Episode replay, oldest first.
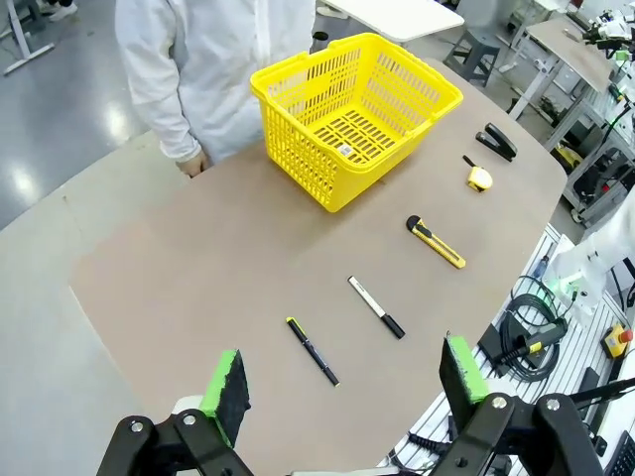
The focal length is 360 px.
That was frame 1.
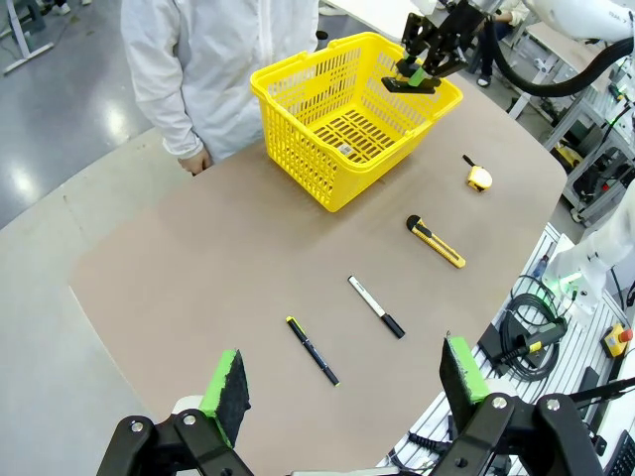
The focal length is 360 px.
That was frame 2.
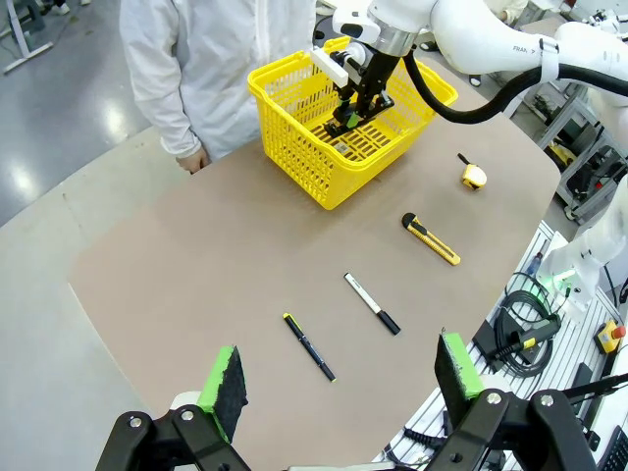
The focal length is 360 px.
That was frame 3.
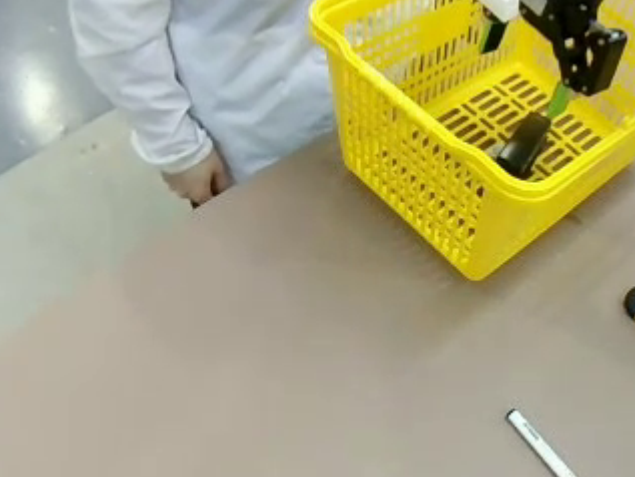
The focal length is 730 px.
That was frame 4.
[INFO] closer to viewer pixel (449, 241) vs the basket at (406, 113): The basket at (406, 113)
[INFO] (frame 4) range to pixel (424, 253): 67.9 centimetres
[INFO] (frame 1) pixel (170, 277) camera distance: 56.6 centimetres
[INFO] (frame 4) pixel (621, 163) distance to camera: 69.1 centimetres
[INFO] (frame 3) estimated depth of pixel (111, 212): 154.9 centimetres
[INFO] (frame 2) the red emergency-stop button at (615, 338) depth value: 77.6 centimetres
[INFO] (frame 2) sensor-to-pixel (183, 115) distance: 77.9 centimetres
